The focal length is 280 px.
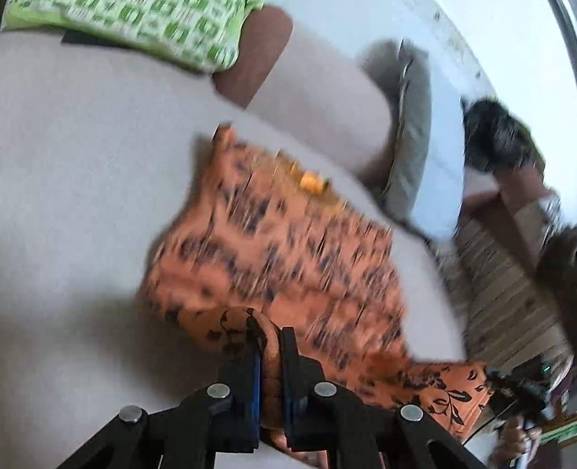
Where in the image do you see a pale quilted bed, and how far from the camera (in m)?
[37, 204], 0.197 m

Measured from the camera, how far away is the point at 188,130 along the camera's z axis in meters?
0.403

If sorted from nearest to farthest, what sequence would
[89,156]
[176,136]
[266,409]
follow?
[266,409]
[89,156]
[176,136]

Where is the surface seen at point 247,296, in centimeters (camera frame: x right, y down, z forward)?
(-4.5, 7.0, 30.9)

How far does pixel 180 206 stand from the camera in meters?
0.318

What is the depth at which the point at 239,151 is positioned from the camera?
416 millimetres

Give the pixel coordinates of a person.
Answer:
(509, 440)

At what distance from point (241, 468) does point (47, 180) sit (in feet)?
1.179

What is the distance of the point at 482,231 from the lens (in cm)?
88.9

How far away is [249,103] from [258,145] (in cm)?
13.7

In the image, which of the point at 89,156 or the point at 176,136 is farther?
the point at 176,136

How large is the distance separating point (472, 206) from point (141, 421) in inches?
45.44

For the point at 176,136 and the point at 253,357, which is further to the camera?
the point at 176,136

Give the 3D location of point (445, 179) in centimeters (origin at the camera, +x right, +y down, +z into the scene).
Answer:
(46.8, -17.3, 73.1)

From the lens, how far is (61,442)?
4.49 inches

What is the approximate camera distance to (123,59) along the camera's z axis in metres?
0.374

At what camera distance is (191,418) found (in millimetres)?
58

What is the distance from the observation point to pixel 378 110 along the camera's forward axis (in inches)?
26.82

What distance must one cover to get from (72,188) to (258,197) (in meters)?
0.247
